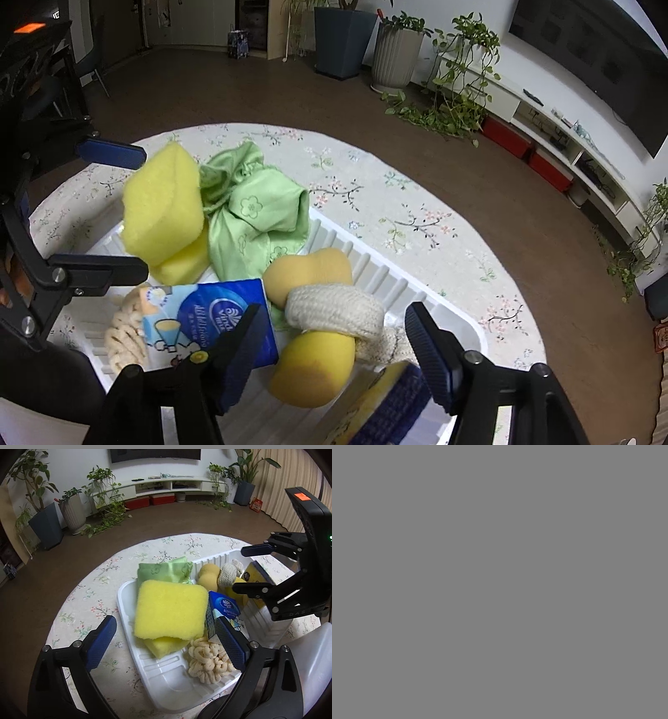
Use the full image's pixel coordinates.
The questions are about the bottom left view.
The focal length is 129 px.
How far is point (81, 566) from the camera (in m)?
0.936
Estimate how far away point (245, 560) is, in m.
0.243
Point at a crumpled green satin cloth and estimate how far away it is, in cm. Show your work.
Location: (166, 570)
Edge pixels: (137, 577), (191, 569)
Size in the image = √((191 - 137)² + (577 - 569)²) = 55 px
Physical size ≈ 7.7 cm
Distance = focal length × physical size / size in the image = 129 × 7.7 / 55 = 18.1 cm
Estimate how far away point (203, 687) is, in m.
0.117
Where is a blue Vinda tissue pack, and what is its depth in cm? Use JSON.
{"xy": [225, 609], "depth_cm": 14.7}
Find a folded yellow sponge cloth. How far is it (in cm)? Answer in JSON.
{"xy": [169, 610], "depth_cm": 11.3}
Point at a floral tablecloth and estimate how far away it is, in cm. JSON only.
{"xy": [99, 582], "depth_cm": 23.1}
